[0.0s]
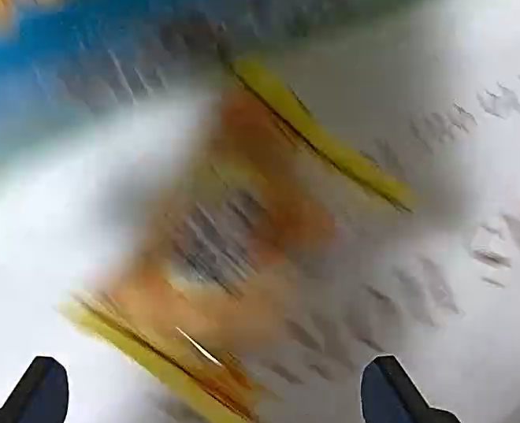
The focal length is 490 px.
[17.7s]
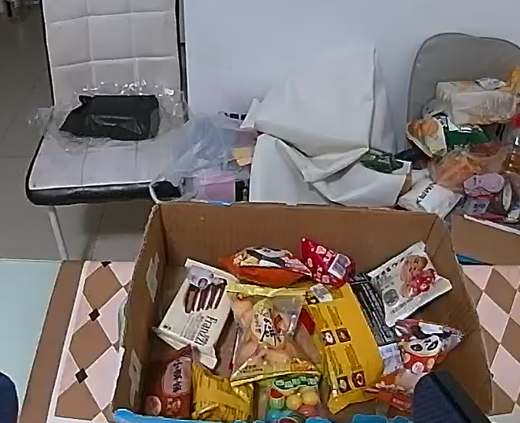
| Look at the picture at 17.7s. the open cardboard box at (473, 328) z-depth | 42.1 cm |
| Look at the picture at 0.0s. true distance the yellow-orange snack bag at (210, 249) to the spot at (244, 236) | 1.5 cm |
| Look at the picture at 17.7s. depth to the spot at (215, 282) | 52.0 cm |
